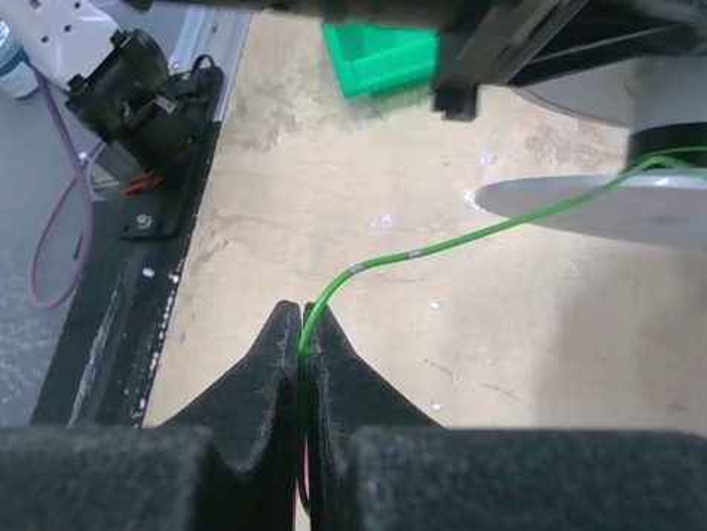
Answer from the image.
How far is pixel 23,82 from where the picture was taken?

Estimated at 74.5 cm.

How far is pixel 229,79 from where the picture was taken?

Estimated at 65.3 cm.

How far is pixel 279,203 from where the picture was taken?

Estimated at 55.1 cm.

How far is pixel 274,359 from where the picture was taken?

Estimated at 10.5 cm.

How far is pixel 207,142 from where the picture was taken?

Estimated at 61.4 cm.

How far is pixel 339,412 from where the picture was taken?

Estimated at 8.3 cm.

